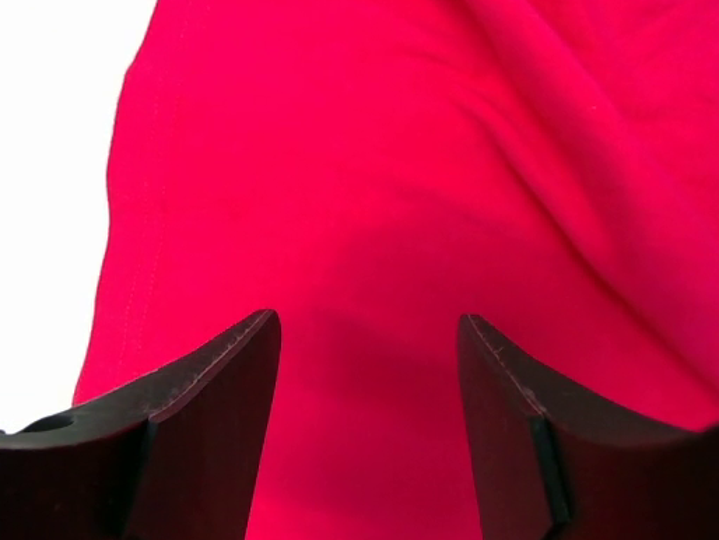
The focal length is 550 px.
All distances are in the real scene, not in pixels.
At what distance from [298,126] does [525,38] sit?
8.3 centimetres

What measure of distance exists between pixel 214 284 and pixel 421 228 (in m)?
0.079

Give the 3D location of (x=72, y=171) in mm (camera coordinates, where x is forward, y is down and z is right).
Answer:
(211, -38, -109)

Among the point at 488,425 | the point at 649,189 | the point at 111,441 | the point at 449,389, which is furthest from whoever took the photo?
the point at 449,389

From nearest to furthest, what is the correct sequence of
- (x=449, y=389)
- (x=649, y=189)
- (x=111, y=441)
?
(x=111, y=441) < (x=649, y=189) < (x=449, y=389)

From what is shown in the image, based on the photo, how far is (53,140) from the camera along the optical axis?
212mm

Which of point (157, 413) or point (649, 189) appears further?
point (649, 189)

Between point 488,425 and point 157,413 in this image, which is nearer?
point 157,413

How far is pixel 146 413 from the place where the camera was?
0.266 feet

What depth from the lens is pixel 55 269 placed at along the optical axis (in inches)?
8.38

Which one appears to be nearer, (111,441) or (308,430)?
(111,441)

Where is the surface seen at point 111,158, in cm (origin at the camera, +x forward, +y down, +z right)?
(20.5, -4.1, -9.2)

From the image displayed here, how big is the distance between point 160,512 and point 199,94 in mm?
163

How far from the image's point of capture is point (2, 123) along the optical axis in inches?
8.42

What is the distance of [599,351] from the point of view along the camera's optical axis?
19.0 centimetres

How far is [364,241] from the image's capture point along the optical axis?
19.7cm

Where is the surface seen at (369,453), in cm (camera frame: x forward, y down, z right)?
(19.9, 6.7, 0.4)

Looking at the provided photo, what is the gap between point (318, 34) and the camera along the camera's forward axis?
7.74 inches

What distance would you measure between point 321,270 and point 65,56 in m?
0.128

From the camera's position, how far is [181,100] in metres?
0.203

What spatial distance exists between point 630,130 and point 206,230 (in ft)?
0.496

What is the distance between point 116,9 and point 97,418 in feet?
0.603

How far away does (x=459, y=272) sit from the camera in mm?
195
